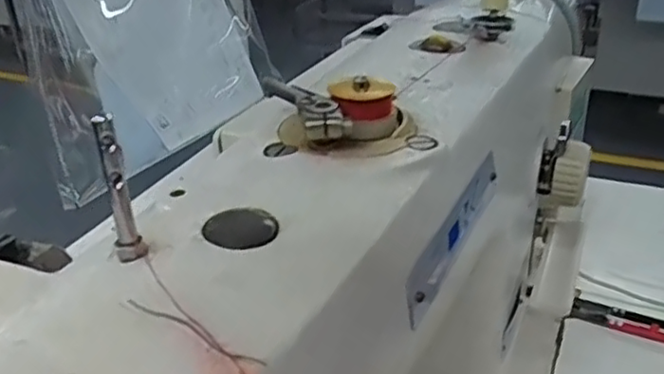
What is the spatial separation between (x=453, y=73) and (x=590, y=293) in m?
0.24

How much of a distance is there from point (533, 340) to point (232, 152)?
10.40 inches

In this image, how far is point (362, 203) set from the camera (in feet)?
0.64

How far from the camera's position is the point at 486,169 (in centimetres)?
27.6

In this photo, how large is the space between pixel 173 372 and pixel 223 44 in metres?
0.57

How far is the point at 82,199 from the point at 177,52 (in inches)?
7.48

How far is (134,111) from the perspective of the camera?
58.0cm

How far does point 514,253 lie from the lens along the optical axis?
0.51 metres

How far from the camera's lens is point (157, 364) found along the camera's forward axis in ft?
0.44

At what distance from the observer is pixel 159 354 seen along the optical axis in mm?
138

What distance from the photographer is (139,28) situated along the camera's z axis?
0.60m

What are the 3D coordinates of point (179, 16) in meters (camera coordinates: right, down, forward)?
(-0.147, -0.164, 0.626)

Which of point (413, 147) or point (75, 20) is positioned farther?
point (75, 20)

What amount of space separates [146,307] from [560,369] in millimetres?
350

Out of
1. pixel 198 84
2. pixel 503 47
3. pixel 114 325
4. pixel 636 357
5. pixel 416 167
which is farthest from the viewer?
pixel 198 84

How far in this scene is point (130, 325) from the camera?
0.14m

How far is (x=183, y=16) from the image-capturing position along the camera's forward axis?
0.63m

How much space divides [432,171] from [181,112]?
45.3 centimetres

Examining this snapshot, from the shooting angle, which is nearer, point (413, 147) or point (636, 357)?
point (413, 147)

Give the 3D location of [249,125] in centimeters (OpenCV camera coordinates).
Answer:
(-3.8, -2.8, 30.0)

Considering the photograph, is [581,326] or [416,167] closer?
[416,167]

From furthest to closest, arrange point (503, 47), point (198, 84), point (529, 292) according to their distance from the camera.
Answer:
point (198, 84)
point (529, 292)
point (503, 47)

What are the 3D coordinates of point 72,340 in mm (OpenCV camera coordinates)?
(-56, 33, 139)
